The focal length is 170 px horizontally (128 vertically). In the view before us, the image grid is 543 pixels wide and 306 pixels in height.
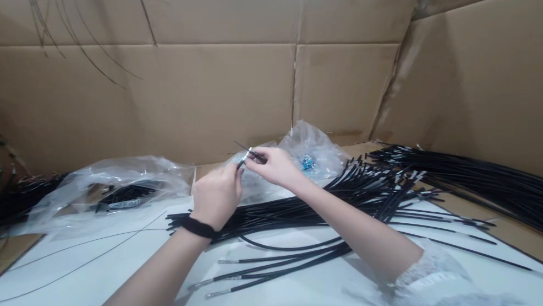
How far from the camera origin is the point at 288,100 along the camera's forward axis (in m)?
0.555

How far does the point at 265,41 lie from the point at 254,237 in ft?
1.978

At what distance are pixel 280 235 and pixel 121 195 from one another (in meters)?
0.412

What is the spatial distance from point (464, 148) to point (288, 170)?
22.94 inches

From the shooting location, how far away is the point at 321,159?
0.538m

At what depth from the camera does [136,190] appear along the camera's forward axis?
436mm

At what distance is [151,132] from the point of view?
0.476 metres

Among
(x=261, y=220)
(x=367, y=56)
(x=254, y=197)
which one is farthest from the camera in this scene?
(x=367, y=56)

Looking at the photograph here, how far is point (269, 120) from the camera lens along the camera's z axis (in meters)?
0.581

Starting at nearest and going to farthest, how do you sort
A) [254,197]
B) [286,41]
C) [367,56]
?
[254,197], [286,41], [367,56]

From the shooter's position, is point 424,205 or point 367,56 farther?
point 367,56

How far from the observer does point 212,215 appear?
0.734 feet

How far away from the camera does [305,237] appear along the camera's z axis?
1.090 ft

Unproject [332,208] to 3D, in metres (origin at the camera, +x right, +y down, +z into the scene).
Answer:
(0.080, 0.098, 0.247)

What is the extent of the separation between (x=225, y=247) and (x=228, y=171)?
0.641 feet

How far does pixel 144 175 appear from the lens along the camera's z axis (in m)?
0.342

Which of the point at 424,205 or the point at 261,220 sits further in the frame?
the point at 424,205

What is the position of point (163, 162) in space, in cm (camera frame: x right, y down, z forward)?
(-28.7, 3.3, 43.5)

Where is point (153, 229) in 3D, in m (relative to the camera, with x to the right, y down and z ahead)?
(-0.247, 0.210, 0.348)

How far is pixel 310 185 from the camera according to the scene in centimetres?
25.4

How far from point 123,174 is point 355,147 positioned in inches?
30.00

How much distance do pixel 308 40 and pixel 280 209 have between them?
569 mm
